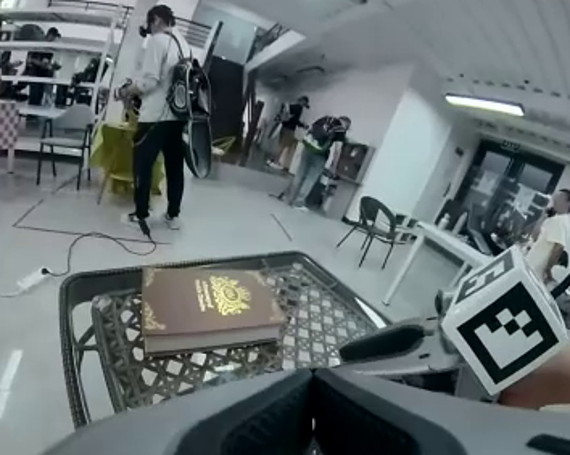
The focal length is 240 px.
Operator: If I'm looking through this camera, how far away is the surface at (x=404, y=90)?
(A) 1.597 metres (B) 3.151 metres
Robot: (B) 3.151 metres
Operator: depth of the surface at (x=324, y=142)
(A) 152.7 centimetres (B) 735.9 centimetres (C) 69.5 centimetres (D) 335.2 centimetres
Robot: (D) 335.2 centimetres
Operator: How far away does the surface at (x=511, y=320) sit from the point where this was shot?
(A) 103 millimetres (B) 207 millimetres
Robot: (A) 103 millimetres
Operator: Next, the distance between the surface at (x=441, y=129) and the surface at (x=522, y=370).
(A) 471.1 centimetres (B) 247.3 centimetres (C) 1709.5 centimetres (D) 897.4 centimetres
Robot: (A) 471.1 centimetres
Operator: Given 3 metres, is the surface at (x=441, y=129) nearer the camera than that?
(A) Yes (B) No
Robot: (B) No
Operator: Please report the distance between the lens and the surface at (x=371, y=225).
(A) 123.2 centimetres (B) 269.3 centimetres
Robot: (B) 269.3 centimetres
